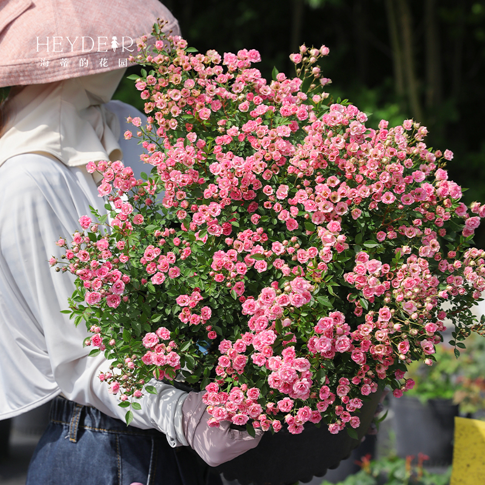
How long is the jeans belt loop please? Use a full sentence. Physically, the jeans belt loop is about 0.06 m in length.
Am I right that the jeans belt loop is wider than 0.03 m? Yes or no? No
